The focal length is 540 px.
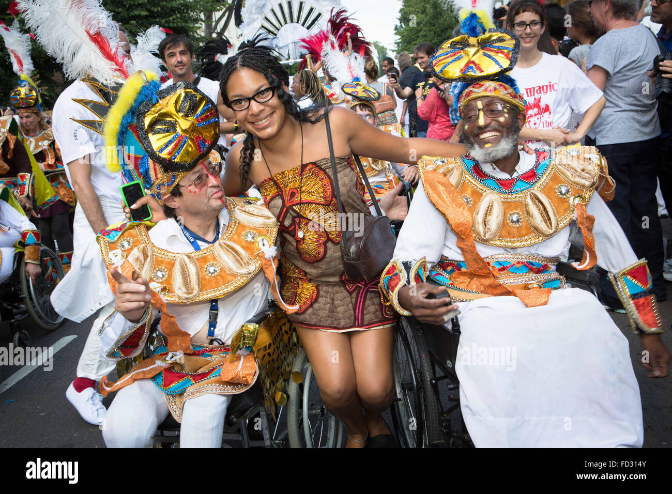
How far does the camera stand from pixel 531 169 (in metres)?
2.45

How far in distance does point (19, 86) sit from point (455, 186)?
19.5 ft

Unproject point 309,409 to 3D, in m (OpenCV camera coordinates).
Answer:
(-0.13, 0.81, 2.69)

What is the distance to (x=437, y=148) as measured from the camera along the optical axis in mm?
2836

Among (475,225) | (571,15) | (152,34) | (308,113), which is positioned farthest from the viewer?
(571,15)

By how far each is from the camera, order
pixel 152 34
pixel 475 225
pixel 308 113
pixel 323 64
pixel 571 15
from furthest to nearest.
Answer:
1. pixel 323 64
2. pixel 571 15
3. pixel 152 34
4. pixel 308 113
5. pixel 475 225

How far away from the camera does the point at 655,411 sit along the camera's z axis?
9.85ft

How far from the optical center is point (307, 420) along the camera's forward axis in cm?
257

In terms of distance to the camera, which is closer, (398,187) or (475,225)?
(475,225)

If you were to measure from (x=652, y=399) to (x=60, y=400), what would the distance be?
4.00 m

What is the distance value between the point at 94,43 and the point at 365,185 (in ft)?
5.62

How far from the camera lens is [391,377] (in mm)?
2521

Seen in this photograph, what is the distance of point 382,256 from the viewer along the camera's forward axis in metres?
2.52

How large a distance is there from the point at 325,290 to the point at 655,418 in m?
1.94

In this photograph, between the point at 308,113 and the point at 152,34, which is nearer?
the point at 308,113

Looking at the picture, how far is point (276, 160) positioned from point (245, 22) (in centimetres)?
515

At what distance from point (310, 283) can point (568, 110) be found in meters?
2.32

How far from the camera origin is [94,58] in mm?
3010

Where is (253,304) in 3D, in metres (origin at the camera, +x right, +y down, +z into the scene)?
(-0.39, 0.27, 2.57)

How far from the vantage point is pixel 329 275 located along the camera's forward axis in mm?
2664

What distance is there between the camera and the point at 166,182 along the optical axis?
2.40 meters

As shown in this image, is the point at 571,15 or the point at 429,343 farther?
the point at 571,15
